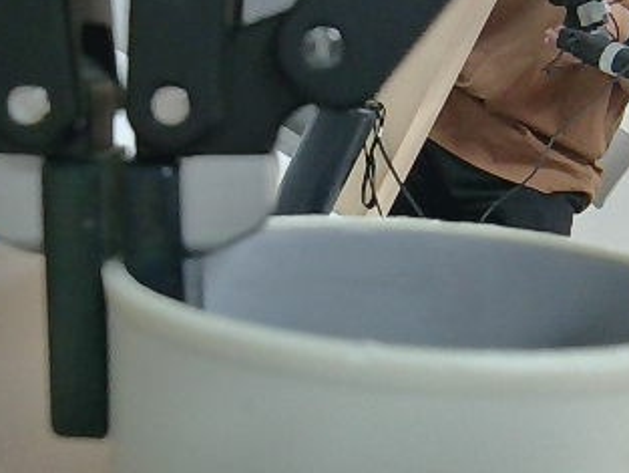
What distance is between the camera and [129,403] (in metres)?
0.106

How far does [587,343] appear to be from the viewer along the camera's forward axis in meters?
0.148

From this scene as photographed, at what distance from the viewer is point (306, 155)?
108.9 centimetres

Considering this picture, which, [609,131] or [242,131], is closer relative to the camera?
[242,131]

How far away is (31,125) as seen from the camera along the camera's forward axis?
11.1 centimetres

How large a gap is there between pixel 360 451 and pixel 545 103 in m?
1.491

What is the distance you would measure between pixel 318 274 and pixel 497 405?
7.8 centimetres

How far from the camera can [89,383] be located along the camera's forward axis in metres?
0.122

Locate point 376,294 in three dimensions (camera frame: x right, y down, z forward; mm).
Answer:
(11, 10, 164)

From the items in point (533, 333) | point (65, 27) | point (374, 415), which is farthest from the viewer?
point (533, 333)

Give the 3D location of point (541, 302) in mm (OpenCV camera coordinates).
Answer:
(37, 11, 154)

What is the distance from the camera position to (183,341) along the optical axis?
95 millimetres

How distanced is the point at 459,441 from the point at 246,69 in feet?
0.167

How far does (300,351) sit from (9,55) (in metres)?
0.052

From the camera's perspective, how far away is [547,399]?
88mm

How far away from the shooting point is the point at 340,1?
0.108 metres

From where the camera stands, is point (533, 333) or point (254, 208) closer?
point (254, 208)
